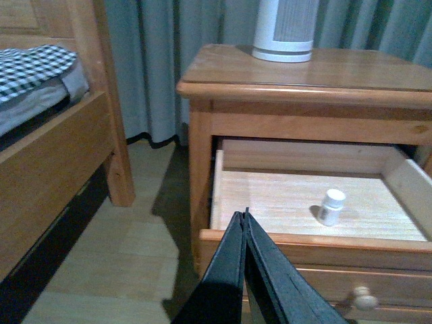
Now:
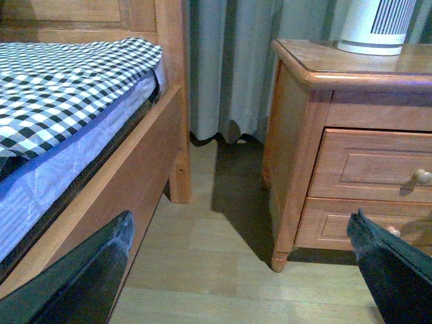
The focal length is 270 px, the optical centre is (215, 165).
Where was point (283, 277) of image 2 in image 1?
hidden
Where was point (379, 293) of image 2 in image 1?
on the gripper
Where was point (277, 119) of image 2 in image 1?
hidden
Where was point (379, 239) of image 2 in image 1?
on the gripper
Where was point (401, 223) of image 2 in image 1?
hidden
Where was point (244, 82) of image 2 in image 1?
hidden
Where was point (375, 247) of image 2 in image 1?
on the gripper
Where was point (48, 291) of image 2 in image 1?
on the gripper
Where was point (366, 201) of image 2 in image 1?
hidden
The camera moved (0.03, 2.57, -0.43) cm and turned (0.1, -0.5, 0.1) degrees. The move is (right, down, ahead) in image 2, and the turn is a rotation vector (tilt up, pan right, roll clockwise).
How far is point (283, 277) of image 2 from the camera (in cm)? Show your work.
Match in image 1: hidden, so can't triangulate
Depth ≈ 64.3 cm
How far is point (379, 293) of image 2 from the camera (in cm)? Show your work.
Match in image 1: it moves with the camera, so can't triangulate
Depth ≈ 8.4 cm
